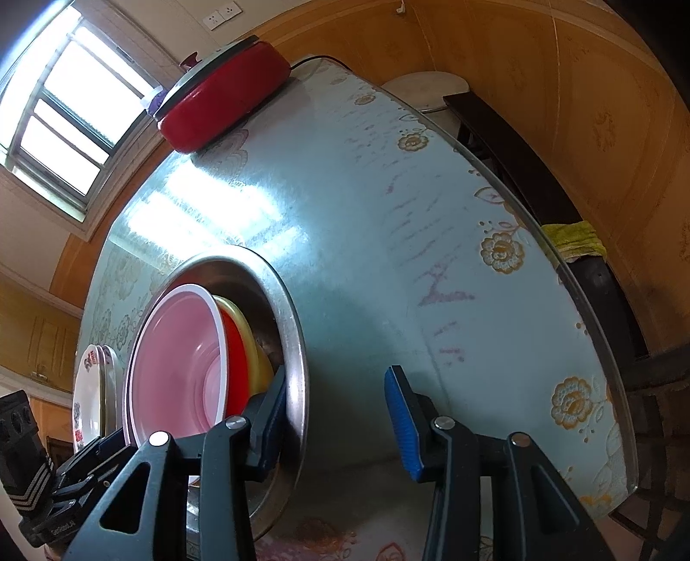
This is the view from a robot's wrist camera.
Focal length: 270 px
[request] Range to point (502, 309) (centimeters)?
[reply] Close to 12.1 centimeters.
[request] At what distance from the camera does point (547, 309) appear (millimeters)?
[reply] 108 millimeters, roughly.
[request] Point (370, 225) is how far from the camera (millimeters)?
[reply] Somewhere near 177 millimeters.
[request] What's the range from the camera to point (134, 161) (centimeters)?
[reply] Its depth is about 103.3 centimeters.
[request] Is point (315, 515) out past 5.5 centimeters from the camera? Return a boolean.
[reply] True
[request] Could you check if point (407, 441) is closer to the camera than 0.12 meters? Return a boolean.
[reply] True
